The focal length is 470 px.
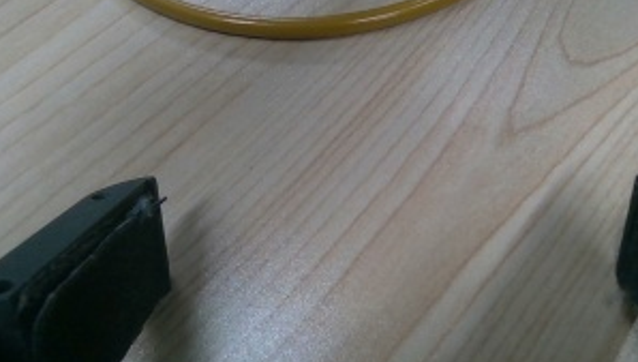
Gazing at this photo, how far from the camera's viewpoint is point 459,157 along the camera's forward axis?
106 mm

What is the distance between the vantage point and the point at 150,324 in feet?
0.308

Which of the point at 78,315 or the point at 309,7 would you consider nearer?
the point at 78,315

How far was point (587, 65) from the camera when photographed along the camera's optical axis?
0.114 m

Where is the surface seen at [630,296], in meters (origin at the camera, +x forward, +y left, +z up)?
(0.087, -0.061, -0.023)

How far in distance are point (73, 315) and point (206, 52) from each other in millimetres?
80

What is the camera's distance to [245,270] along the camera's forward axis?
9.8cm

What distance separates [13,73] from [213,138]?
5.8 centimetres

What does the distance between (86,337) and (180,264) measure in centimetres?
3.6

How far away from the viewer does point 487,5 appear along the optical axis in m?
0.124

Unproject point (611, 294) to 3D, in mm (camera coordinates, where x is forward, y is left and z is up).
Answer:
(91, -59, -23)

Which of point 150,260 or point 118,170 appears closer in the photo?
point 150,260

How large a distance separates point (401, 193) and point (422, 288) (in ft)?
0.069

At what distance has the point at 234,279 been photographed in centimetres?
9.7

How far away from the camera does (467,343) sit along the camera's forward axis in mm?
89

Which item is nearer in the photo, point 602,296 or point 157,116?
point 602,296

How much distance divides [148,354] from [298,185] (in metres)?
0.045

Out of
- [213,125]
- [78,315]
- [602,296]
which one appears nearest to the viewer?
[78,315]

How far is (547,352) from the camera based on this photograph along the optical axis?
8.7 centimetres

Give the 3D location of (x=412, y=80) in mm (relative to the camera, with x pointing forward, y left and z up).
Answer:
(115, -23, 25)

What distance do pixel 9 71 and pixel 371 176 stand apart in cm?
9.8

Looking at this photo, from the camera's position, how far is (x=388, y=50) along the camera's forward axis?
11.9cm

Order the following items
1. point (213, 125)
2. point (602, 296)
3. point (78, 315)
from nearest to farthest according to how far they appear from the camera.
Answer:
point (78, 315), point (602, 296), point (213, 125)
